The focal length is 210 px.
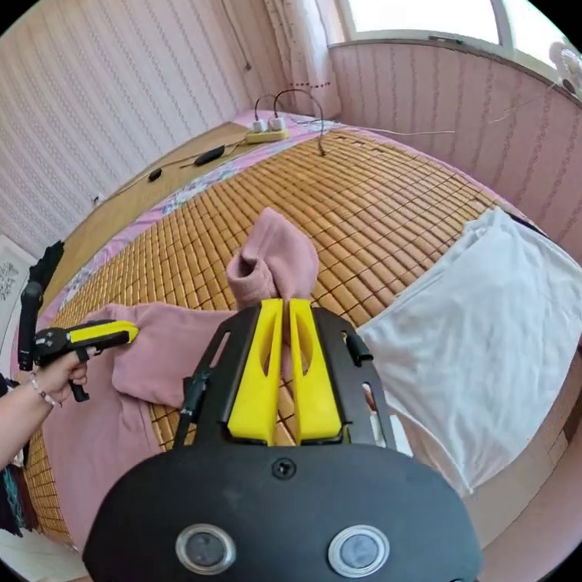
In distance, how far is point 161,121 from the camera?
0.917 m

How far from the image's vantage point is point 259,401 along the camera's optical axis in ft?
0.212

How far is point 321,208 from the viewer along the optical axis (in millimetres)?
354

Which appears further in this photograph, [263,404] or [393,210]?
[393,210]

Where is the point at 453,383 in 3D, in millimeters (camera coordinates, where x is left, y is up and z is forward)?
(-132, -72, 133)

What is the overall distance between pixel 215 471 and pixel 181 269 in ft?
1.232

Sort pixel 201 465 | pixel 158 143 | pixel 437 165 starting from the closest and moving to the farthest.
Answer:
pixel 201 465 < pixel 437 165 < pixel 158 143

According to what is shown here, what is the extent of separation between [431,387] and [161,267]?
45.8 centimetres

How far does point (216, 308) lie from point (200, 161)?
0.635m

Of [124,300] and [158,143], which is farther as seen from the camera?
[158,143]

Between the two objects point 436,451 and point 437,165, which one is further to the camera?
point 437,165

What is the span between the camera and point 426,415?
13.2 centimetres

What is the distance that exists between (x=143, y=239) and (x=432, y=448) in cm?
66.0

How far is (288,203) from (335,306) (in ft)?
0.762

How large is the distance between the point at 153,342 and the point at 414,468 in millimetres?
333

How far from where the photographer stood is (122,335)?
249mm

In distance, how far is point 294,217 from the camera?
357mm

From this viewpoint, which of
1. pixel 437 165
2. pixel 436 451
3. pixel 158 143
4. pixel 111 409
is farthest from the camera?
pixel 158 143

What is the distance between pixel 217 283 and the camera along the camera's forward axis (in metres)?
0.318

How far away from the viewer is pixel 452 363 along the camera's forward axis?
0.140m

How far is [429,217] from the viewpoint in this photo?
289 millimetres

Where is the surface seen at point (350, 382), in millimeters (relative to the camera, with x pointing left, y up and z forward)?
(-21, -32, 69)

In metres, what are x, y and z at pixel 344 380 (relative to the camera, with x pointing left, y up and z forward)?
(-0.019, -0.031, 0.070)
